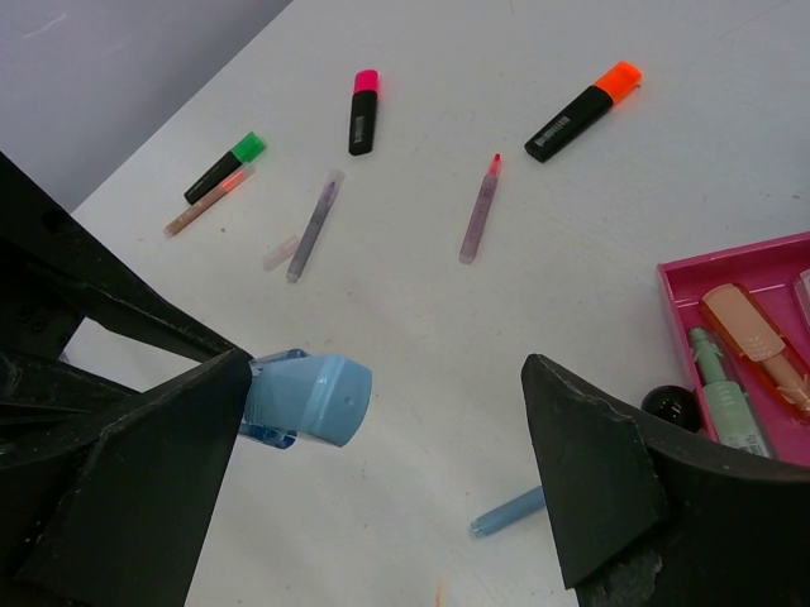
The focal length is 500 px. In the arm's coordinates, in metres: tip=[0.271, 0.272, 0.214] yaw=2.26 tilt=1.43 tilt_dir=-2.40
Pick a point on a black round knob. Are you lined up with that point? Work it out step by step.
Black round knob: pixel (671, 404)
Where the gripper would land if it went straight down: (505, 489)
Offset right in the image ≈ 0.099 m
Offset up in the image ≈ 0.032 m
Image right, in the arm's axes = (cos(yaw), sin(yaw)) = (cos(2.26), sin(2.26)) = (-0.636, 0.772)
Image up, in the arm's axes = (-sin(yaw), cos(yaw)) = (-0.772, -0.636)
Move = offset right × image right + offset up × image up = 0.099 × (-0.636, 0.772) + 0.032 × (-0.772, -0.636) = (-0.088, 0.056) m
Goal = tip + move = (0.271, 0.272) + (-0.088, 0.056) = (0.183, 0.328) m
Length of the move = √((-0.088)² + 0.056²) = 0.104 m
Lined up (within 0.02 m)? 0.104 ≥ 0.02, so no
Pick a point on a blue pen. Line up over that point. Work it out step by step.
Blue pen: pixel (529, 502)
Where the gripper would land if it went straight down: (505, 489)
Offset right in the image ≈ 0.014 m
Offset up in the image ≈ -0.009 m
Image right, in the arm's axes = (cos(yaw), sin(yaw)) = (cos(2.26), sin(2.26)) = (-0.636, 0.772)
Image up, in the arm's axes = (-sin(yaw), cos(yaw)) = (-0.772, -0.636)
Move = offset right × image right + offset up × image up = 0.014 × (-0.636, 0.772) + (-0.009) × (-0.772, -0.636) = (-0.002, 0.017) m
Goal = tip + move = (0.271, 0.272) + (-0.002, 0.017) = (0.269, 0.289) m
Length of the move = √((-0.002)² + 0.017²) = 0.017 m
Lined up before the move (within 0.02 m)? 0.017 < 0.02, so yes
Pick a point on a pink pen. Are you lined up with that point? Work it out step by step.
Pink pen: pixel (490, 180)
Where the gripper would land if it went straight down: (505, 489)
Offset right in the image ≈ 0.012 m, ignoring height (the point only appears left of the landing spot because of the viewpoint)
Offset up in the image ≈ 0.241 m
Image right, in the arm's axes = (cos(yaw), sin(yaw)) = (cos(2.26), sin(2.26)) = (-0.636, 0.772)
Image up, in the arm's axes = (-sin(yaw), cos(yaw)) = (-0.772, -0.636)
Move = offset right × image right + offset up × image up = 0.012 × (-0.636, 0.772) + 0.241 × (-0.772, -0.636) = (-0.194, -0.144) m
Goal = tip + move = (0.271, 0.272) + (-0.194, -0.144) = (0.077, 0.128) m
Length of the move = √((-0.194)² + (-0.144)²) = 0.242 m
Lined up (within 0.02 m)? 0.242 ≥ 0.02, so no
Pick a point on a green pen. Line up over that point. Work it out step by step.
Green pen: pixel (729, 407)
Where the gripper would land if it went straight down: (505, 489)
Offset right in the image ≈ 0.128 m
Offset up in the image ≈ 0.029 m
Image right, in the arm's axes = (cos(yaw), sin(yaw)) = (cos(2.26), sin(2.26)) = (-0.636, 0.772)
Image up, in the arm's axes = (-sin(yaw), cos(yaw)) = (-0.772, -0.636)
Move = offset right × image right + offset up × image up = 0.128 × (-0.636, 0.772) + 0.029 × (-0.772, -0.636) = (-0.104, 0.080) m
Goal = tip + move = (0.271, 0.272) + (-0.104, 0.080) = (0.167, 0.352) m
Length of the move = √((-0.104)² + 0.080²) = 0.131 m
Lined up before the move (within 0.02 m)? 0.131 ≥ 0.02, so no
